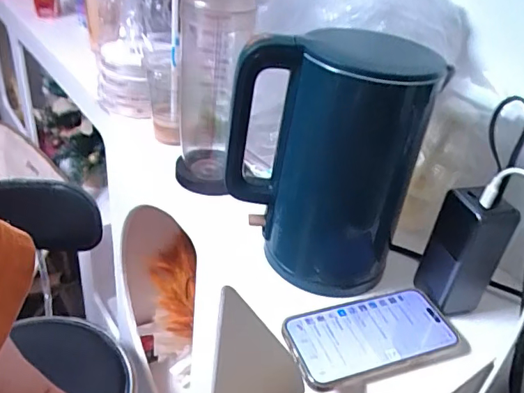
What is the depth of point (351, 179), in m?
0.433
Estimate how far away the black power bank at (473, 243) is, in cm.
48.4
